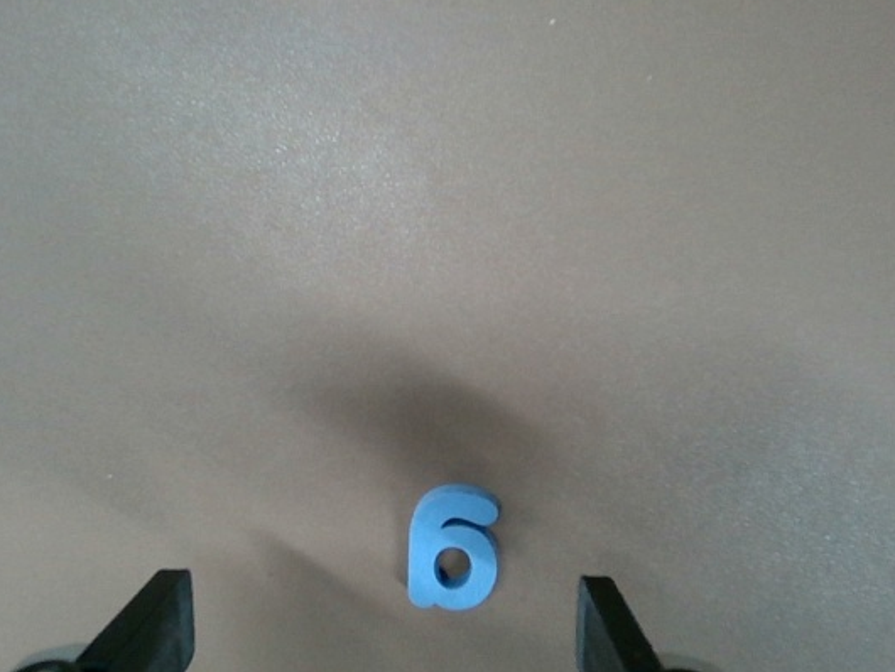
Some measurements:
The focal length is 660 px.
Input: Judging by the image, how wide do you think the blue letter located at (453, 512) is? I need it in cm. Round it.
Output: 2 cm
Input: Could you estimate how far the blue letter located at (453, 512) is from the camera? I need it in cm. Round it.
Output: 18 cm
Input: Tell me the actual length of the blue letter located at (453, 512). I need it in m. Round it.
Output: 0.03 m
